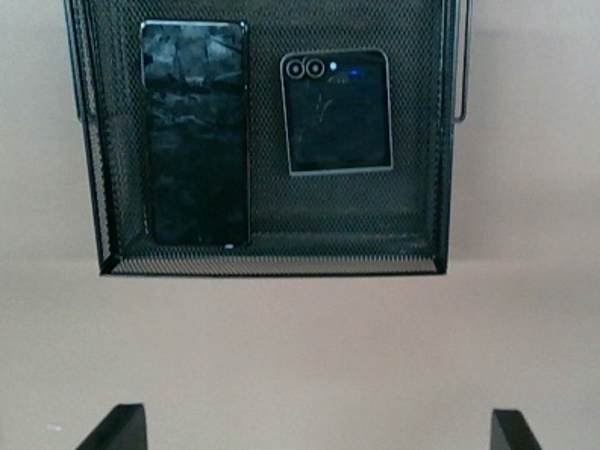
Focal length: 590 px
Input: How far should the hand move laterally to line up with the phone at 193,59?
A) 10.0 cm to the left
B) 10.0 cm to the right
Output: A)
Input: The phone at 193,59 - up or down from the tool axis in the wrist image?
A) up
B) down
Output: A)
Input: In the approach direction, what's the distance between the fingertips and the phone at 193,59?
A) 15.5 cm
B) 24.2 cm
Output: B)
